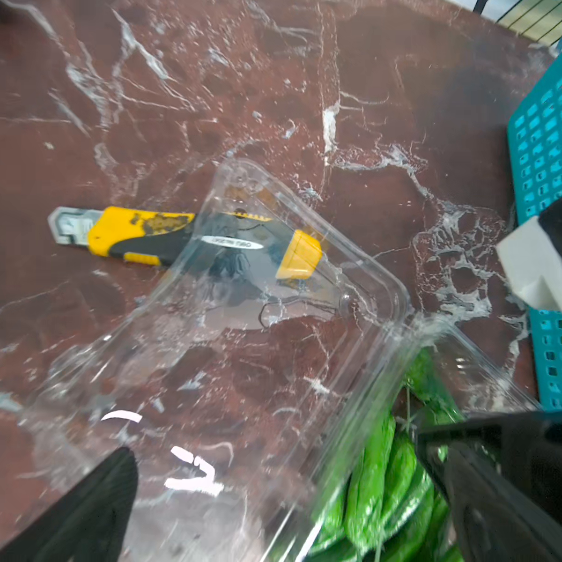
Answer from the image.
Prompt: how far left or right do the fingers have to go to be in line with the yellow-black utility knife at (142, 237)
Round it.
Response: Roughly 8 cm to the left.

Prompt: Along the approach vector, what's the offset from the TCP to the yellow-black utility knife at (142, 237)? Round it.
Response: 11 cm in the pointing direction.

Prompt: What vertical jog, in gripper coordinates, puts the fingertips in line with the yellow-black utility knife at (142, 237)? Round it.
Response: It's 3 cm up in the gripper's frame.

